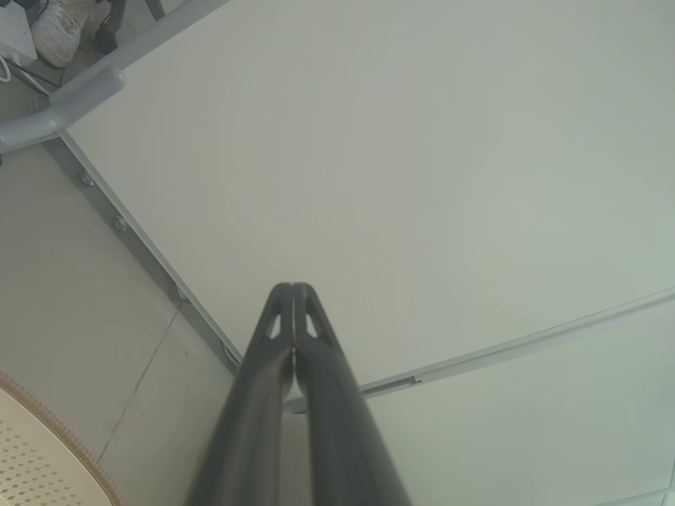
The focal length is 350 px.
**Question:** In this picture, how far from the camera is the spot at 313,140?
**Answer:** 24.1 in.

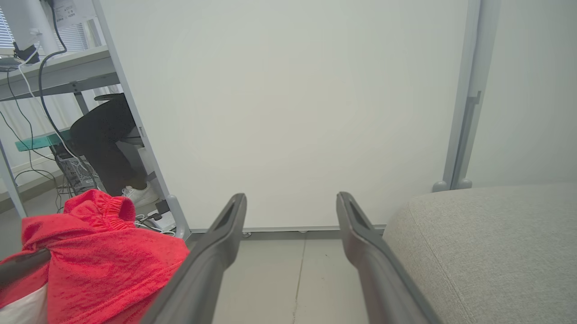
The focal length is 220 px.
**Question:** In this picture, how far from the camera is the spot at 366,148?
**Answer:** 25.5 in.

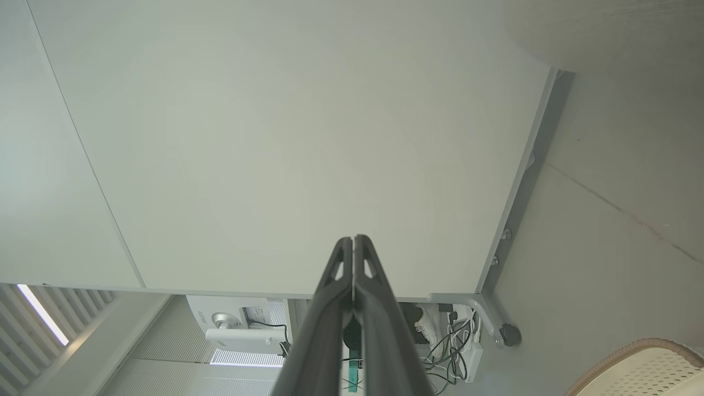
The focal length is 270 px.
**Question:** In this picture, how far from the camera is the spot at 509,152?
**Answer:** 26.0 in.

